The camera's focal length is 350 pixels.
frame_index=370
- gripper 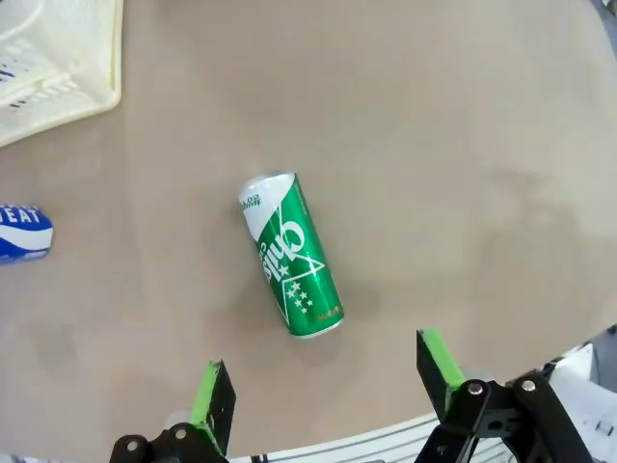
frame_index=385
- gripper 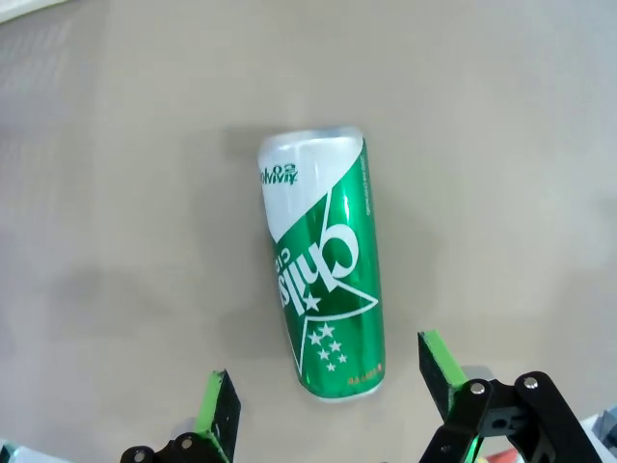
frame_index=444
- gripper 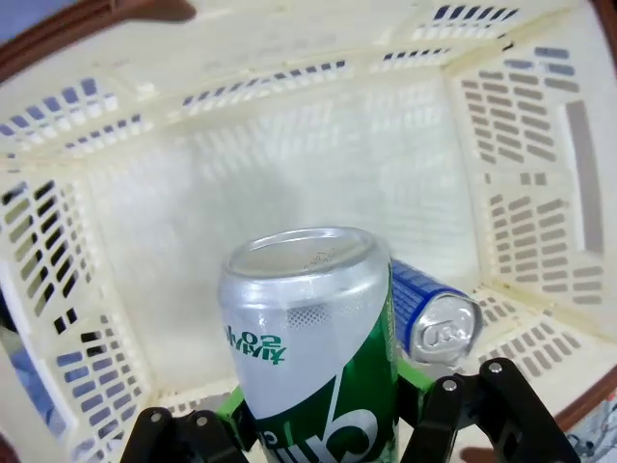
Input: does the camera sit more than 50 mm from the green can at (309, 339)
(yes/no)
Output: Yes
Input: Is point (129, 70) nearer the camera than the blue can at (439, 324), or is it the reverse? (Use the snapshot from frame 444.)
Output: Point (129, 70), by the look of it.
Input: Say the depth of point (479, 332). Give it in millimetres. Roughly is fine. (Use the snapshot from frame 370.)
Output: It's 381 mm away.
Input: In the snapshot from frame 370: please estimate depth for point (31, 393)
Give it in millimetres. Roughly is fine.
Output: Roughly 283 mm.
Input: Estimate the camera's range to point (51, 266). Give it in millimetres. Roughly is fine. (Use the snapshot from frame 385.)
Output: Approximately 196 mm.
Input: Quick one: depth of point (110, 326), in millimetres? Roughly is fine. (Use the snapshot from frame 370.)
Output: I'd say 302 mm.
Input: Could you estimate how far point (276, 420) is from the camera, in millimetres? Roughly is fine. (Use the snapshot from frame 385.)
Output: Point (276, 420) sits about 250 mm away.
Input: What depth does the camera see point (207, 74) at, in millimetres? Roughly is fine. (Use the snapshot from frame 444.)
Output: Approximately 175 mm.
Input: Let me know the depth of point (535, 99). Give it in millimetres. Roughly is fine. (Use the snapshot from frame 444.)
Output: 205 mm, roughly.
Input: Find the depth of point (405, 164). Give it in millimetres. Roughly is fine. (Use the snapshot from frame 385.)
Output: The camera is 209 mm from point (405, 164).
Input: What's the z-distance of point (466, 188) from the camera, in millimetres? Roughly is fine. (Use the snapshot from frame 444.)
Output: 322 mm, roughly.
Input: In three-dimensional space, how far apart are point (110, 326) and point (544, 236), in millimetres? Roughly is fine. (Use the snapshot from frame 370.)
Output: They're about 530 mm apart.
